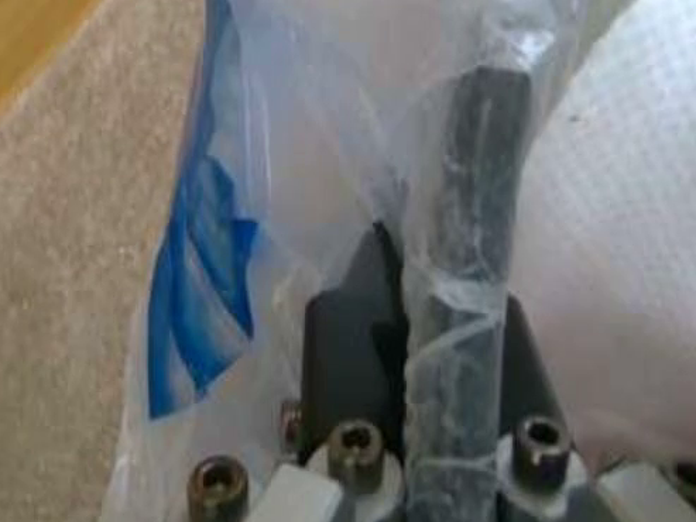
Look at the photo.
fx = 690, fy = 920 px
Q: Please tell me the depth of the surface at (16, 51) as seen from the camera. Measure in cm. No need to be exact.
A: 46 cm
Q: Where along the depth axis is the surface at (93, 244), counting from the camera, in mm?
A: 453 mm
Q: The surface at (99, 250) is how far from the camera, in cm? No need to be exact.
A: 45 cm
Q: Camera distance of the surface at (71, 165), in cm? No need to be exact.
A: 47 cm
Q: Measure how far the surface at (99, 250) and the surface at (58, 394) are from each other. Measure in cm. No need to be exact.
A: 8 cm
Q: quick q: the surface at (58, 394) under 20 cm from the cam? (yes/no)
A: no
